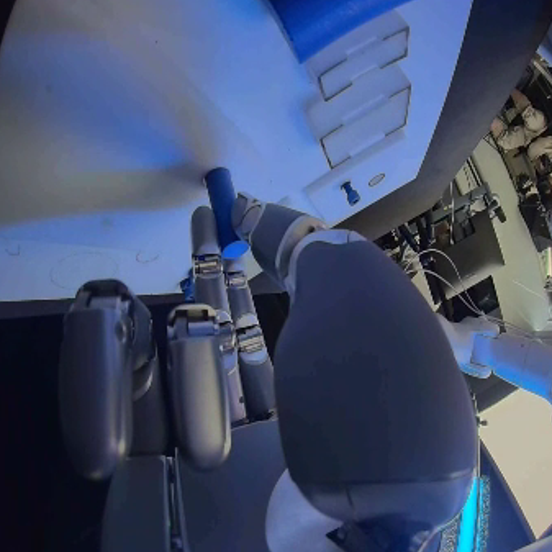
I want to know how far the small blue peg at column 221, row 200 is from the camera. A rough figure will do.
Around 126 millimeters

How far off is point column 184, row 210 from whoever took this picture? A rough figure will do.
Around 163 millimeters

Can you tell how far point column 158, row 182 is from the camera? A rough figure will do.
Around 126 millimeters

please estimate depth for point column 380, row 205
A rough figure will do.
Around 387 millimeters

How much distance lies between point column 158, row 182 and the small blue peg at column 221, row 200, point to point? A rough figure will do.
Around 45 millimeters

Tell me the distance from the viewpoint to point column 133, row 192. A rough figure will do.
Around 121 millimeters

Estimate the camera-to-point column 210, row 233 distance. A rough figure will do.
Around 125 millimeters

